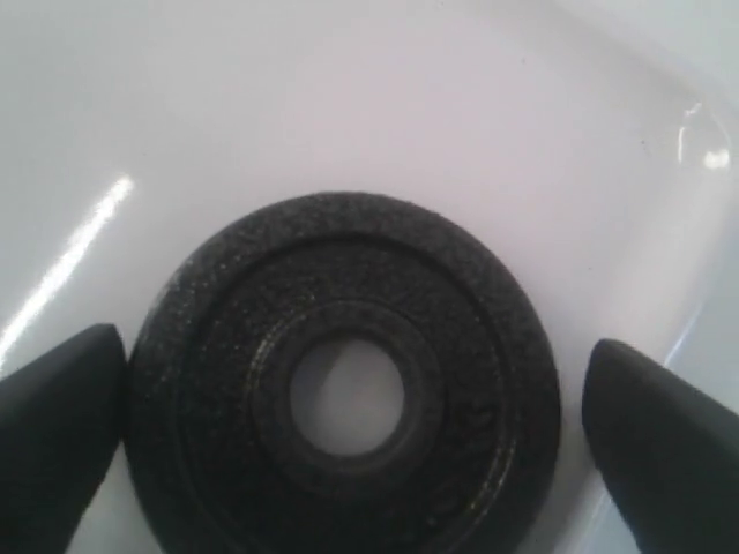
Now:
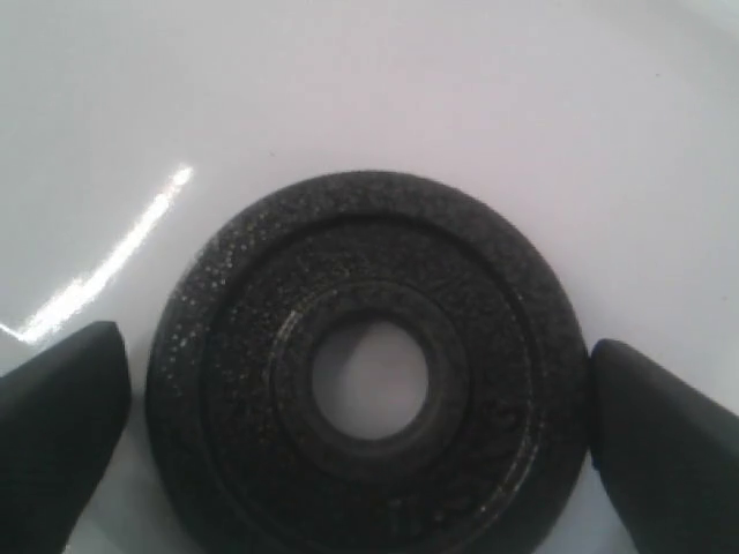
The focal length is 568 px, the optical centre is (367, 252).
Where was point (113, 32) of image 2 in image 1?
out of view
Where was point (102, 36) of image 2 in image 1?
out of view
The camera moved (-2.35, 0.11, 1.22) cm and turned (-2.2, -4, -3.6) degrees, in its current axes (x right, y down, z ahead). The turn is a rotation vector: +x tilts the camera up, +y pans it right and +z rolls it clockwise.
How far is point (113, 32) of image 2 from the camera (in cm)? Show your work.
Match in image 1: out of view, so can't triangulate
Depth by eye: about 14.2 cm
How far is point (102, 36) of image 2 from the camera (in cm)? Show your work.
Match in image 1: out of view, so can't triangulate
Depth by eye: about 14.2 cm
